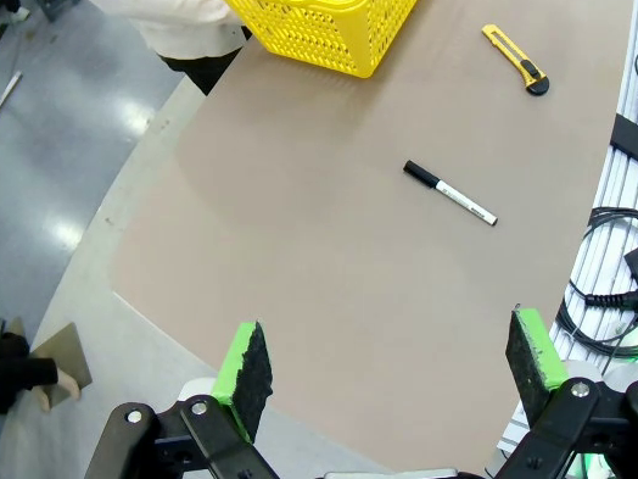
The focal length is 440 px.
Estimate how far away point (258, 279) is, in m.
0.543
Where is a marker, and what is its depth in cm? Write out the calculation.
Pixel: (413, 168)
Endpoints: (405, 164), (496, 222)
Span in pixels = √((496 − 405)² + (222 − 164)²) = 108 px
True span ≈ 13.5 cm
Depth = focal length × true span / span in pixels = 440 × 13.5 / 108 = 55.0 cm
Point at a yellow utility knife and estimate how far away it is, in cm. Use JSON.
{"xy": [537, 83], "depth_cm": 57.9}
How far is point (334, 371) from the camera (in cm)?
48.4
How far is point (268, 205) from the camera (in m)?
0.581
